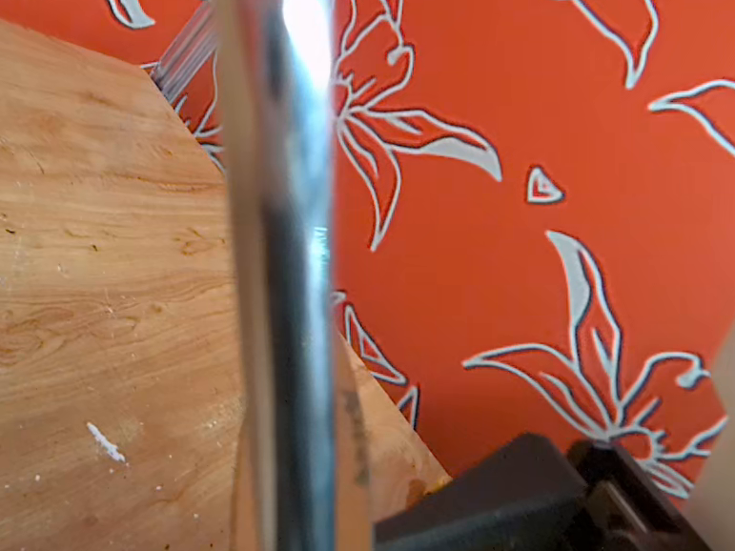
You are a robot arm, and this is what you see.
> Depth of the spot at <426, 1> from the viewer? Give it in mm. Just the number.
741
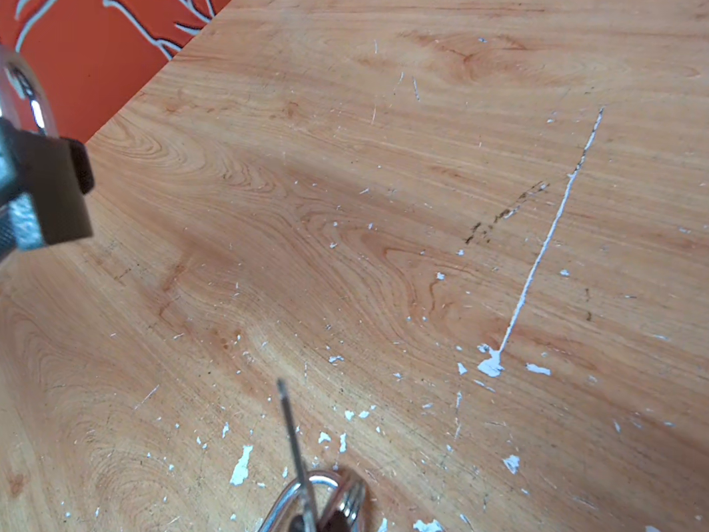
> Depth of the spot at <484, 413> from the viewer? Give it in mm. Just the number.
214
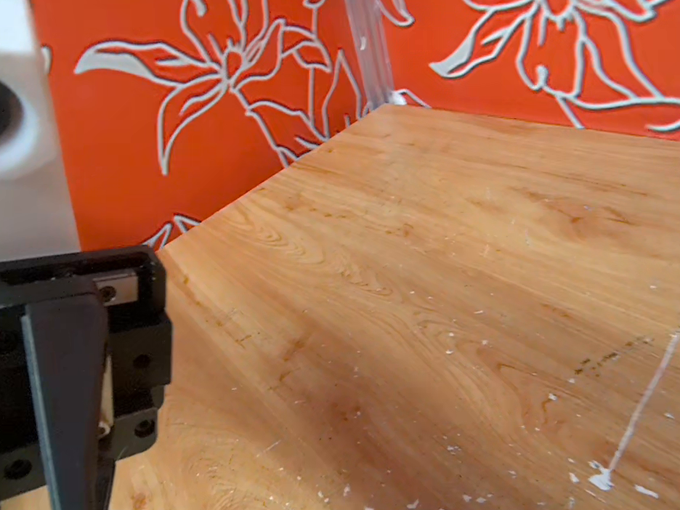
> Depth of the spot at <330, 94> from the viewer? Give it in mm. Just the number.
835
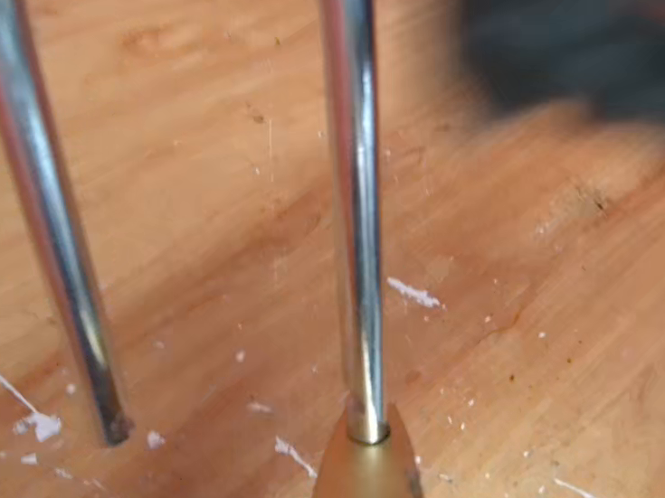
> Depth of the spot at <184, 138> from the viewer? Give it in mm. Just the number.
372
